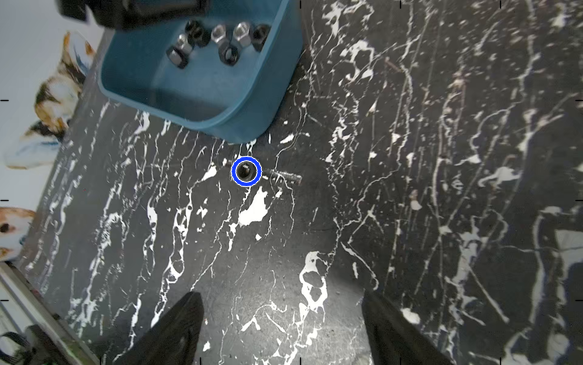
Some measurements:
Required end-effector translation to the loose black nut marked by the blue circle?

The fingertips need to go 4.1 centimetres left, 0.3 centimetres up and 13.7 centimetres forward.

